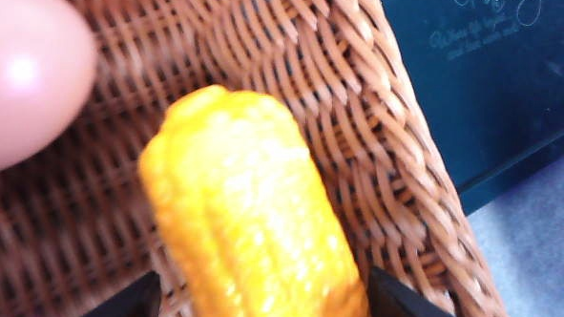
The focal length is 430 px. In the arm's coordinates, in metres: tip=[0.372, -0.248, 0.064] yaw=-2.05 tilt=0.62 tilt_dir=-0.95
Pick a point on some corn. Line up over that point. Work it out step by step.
Corn: at (259, 264)
Spot straight below the gripper: (269, 281)
Error right in the picture ≈ -0.009 m
Error up in the picture ≈ 0.005 m
Picture right, in the arm's axes = (cos(yaw), sin(yaw)) = (cos(-2.05), sin(-2.05)) = (-0.461, -0.887)
Picture up, in the arm's axes = (-sin(yaw), cos(yaw)) = (0.887, -0.461)
Move = error right * picture right + error up * picture up = -0.009 * (-0.461, -0.887) + 0.005 * (0.887, -0.461) = (0.009, 0.006) m
Goal = tip + move = (0.372, -0.248) + (0.009, 0.006) = (0.381, -0.242) m
Length of the move = sqrt(0.009^2 + 0.006^2) = 0.011 m
Lined up to begin with (within 0.02 m)? 0.011 < 0.02, so yes
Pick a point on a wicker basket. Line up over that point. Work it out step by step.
Wicker basket: at (364, 138)
Spot straight below the gripper: (269, 281)
Error right in the picture ≈ 0.023 m
Error up in the picture ≈ 0.039 m
Picture right, in the arm's axes = (cos(yaw), sin(yaw)) = (cos(-2.05), sin(-2.05)) = (-0.461, -0.887)
Picture up, in the arm's axes = (-sin(yaw), cos(yaw)) = (0.887, -0.461)
Move = error right * picture right + error up * picture up = 0.023 * (-0.461, -0.887) + 0.039 * (0.887, -0.461) = (0.024, -0.038) m
Goal = tip + move = (0.372, -0.248) + (0.024, -0.038) = (0.396, -0.286) m
Length of the move = sqrt(0.024^2 + (-0.038)^2) = 0.045 m
Lined up to begin with (within 0.02 m)? 0.045 >= 0.02, so no
